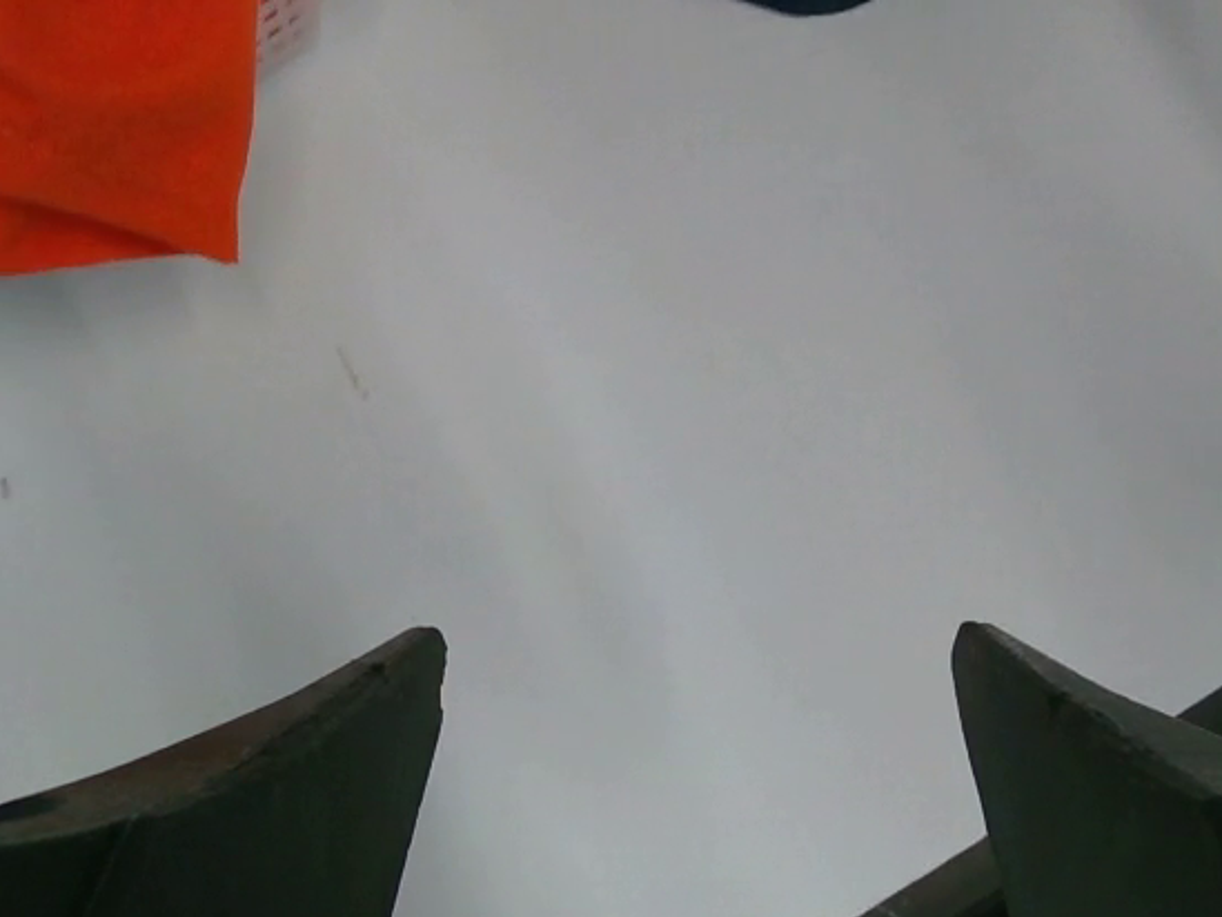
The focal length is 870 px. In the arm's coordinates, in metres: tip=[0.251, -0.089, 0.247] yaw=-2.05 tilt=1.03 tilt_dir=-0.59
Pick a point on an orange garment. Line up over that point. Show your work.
Orange garment: at (119, 99)
Going straight down, the gripper lands at: (610, 654)
Error right in the picture: about -0.142 m
Error up in the picture: about 0.148 m
Picture right, in the arm's axes = (cos(yaw), sin(yaw)) = (cos(-2.05), sin(-2.05)) = (-0.461, -0.887)
Picture up, in the arm's axes = (-sin(yaw), cos(yaw)) = (0.887, -0.461)
Move = error right * picture right + error up * picture up = -0.142 * (-0.461, -0.887) + 0.148 * (0.887, -0.461) = (0.197, 0.058) m
Goal = tip + move = (0.251, -0.089) + (0.197, 0.058) = (0.448, -0.031) m
Length of the move = sqrt(0.197^2 + 0.058^2) = 0.205 m
Lined up before the move (within 0.02 m)? 0.205 >= 0.02, so no
